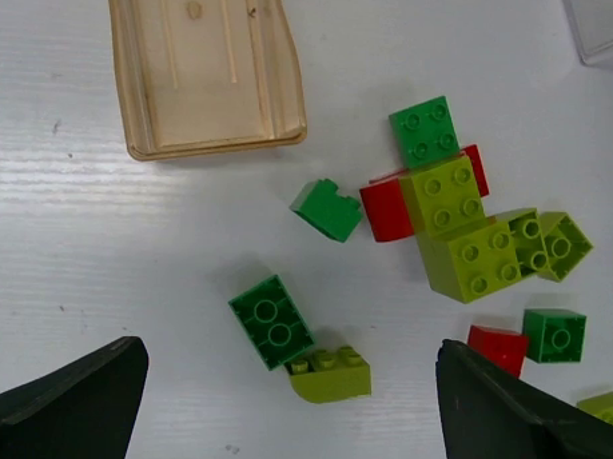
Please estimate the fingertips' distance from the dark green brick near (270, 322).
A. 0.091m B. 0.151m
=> B
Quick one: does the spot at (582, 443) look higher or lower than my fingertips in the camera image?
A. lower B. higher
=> A
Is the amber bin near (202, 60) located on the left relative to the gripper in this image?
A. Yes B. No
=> A
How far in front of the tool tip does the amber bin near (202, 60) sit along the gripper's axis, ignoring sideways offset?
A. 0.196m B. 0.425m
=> A
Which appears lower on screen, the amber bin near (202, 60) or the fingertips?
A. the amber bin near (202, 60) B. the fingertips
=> B
